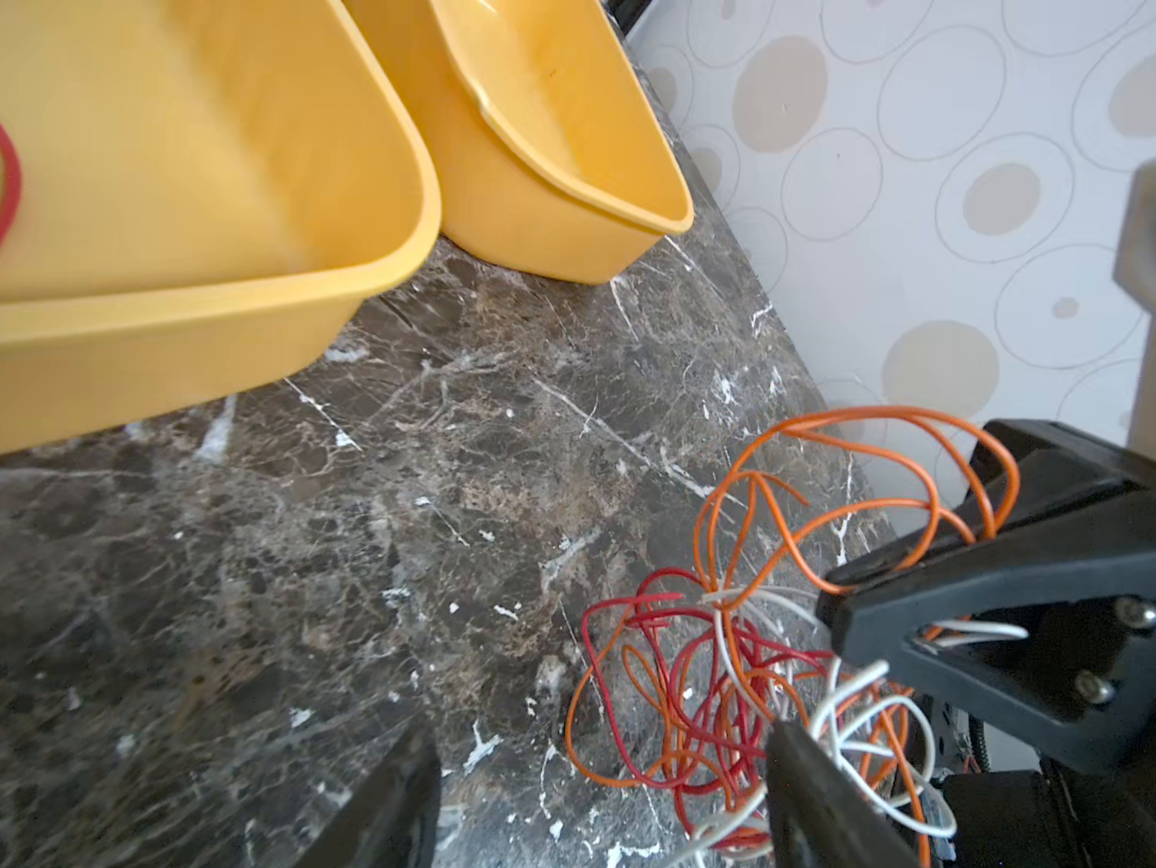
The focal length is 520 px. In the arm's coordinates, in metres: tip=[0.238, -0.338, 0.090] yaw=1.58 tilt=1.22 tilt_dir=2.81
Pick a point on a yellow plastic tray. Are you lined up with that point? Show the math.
Yellow plastic tray: pixel (232, 187)
Spot straight below the gripper: (398, 792)
Offset right in the image ≈ -0.099 m
Offset up in the image ≈ 0.159 m
Image right, in the arm's axes = (cos(yaw), sin(yaw)) = (cos(1.58), sin(1.58)) = (-0.009, 1.000)
Image up, in the arm's axes = (-sin(yaw), cos(yaw)) = (-1.000, -0.009)
Move = offset right * image right + offset up * image up = -0.099 * (-0.009, 1.000) + 0.159 * (-1.000, -0.009) = (-0.158, -0.100) m
New position = tip + move = (0.238, -0.338) + (-0.158, -0.100) = (0.080, -0.438) m
Length of the move = sqrt((-0.158)^2 + (-0.100)^2) = 0.187 m
Lined up (within 0.02 m)? 0.187 >= 0.02, so no
